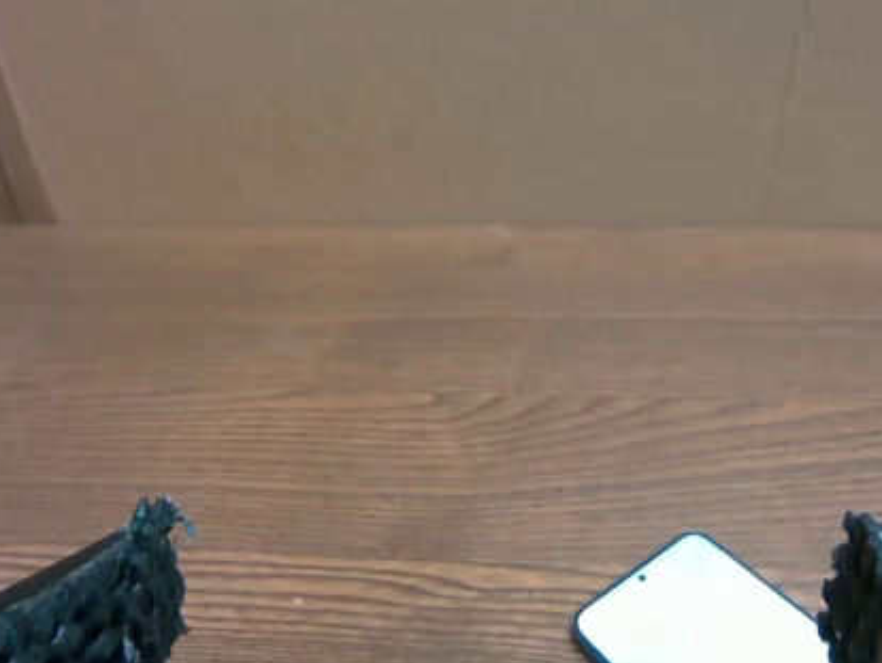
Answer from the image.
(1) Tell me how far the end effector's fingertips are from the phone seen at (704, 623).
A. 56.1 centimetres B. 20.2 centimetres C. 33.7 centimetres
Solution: B. 20.2 centimetres
